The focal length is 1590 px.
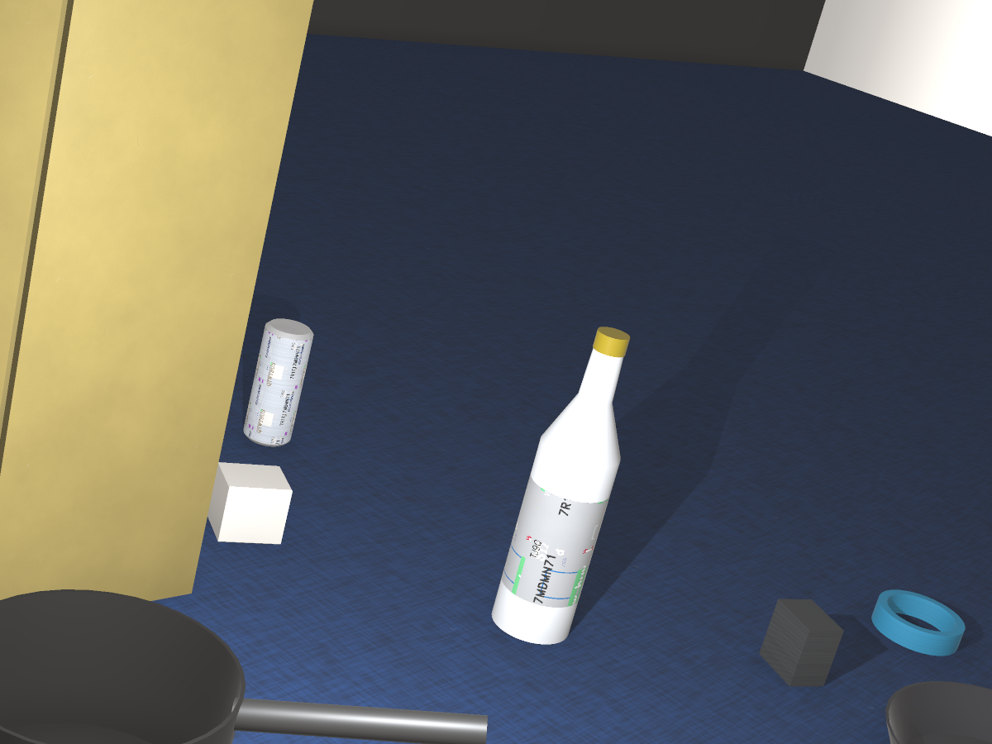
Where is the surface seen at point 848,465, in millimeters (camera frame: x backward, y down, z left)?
(-2159, 126, -477)

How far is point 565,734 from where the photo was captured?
1.356 metres

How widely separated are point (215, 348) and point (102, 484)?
144 mm

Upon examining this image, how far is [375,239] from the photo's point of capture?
260.9 centimetres

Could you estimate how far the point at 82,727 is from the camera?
119.2 cm

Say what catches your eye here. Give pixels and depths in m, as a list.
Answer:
- block (801,642): 1.522 m
- box (249,503): 1.515 m

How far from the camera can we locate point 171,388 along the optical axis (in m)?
1.308

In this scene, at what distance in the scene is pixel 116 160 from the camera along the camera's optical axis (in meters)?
1.184

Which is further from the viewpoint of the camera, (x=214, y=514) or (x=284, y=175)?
(x=284, y=175)

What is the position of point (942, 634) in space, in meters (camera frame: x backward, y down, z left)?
(-1.671, 0.275, -0.468)

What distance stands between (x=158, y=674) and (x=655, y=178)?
2.613 meters

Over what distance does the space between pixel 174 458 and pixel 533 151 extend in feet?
7.627

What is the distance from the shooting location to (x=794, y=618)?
1.534 metres

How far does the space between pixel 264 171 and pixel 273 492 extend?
1.202ft

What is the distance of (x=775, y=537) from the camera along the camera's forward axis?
1863 millimetres

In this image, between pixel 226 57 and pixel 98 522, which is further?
pixel 98 522

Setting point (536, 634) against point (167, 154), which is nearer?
point (167, 154)

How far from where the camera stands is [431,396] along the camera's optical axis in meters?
2.014
